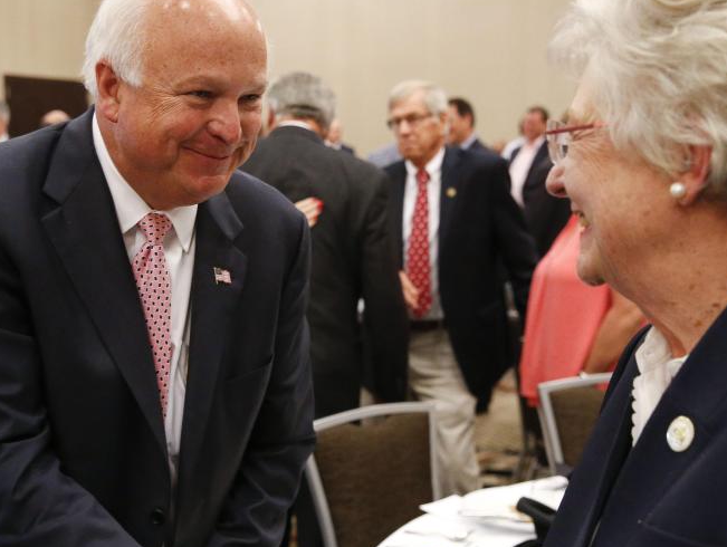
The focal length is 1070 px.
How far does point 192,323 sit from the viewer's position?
1.81 meters

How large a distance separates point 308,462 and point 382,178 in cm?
150

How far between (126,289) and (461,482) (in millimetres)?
3136

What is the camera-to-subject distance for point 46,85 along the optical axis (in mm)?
12800

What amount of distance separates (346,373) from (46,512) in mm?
2373

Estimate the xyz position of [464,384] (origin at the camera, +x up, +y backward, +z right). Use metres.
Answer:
(-0.49, -4.72, 0.45)

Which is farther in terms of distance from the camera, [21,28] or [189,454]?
[21,28]

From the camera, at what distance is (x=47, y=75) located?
1295cm

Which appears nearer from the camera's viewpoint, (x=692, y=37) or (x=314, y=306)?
(x=692, y=37)

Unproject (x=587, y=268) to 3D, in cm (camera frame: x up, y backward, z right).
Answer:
(1, -123, 26)

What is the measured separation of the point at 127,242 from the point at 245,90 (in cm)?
33

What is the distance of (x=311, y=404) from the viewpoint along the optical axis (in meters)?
2.13

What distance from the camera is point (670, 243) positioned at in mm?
1103

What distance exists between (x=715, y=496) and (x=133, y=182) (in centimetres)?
112

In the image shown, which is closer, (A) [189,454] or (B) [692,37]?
(B) [692,37]

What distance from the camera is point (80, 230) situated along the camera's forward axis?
67.3 inches

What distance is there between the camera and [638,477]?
1091 mm

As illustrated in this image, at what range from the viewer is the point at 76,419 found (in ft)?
5.58

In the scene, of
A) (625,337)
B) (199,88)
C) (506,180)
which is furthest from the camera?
(506,180)

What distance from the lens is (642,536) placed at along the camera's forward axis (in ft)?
3.30

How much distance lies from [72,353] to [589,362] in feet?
8.17

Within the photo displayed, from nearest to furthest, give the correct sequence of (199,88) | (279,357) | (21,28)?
(199,88), (279,357), (21,28)

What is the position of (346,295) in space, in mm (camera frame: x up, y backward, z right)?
(-81, -3966, -61)
